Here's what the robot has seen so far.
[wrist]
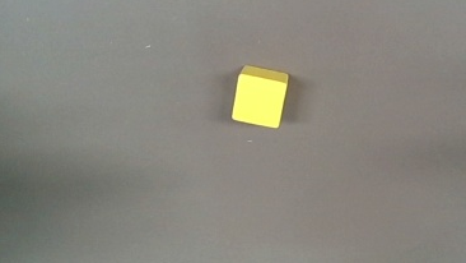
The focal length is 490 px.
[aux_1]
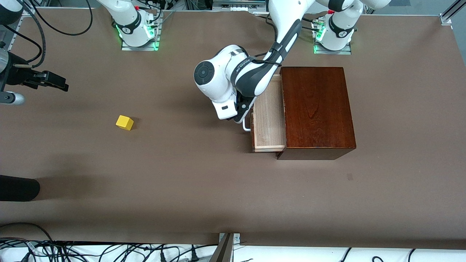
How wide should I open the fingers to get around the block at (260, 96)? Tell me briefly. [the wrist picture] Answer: Around 0.051 meters across.
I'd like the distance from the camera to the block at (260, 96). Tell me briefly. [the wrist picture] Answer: Looks like 0.504 meters.
